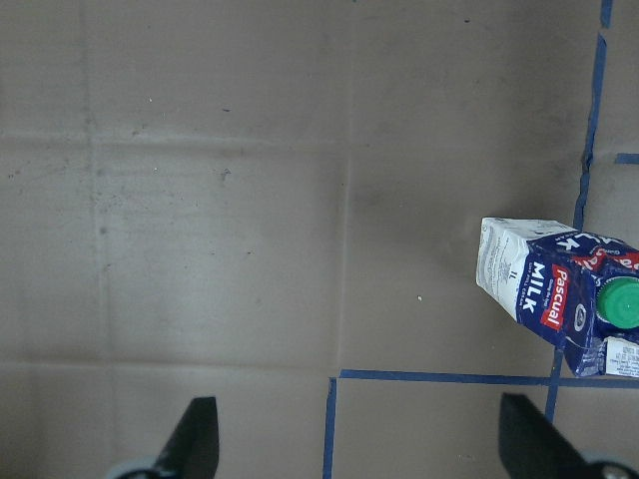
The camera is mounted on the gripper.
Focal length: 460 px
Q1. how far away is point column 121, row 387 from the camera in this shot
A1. I'd say 50.6 cm.

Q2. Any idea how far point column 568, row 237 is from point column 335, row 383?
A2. I get 28.2 cm.

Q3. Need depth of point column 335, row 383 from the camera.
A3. Maybe 50.3 cm.

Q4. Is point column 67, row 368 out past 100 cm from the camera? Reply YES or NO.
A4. NO

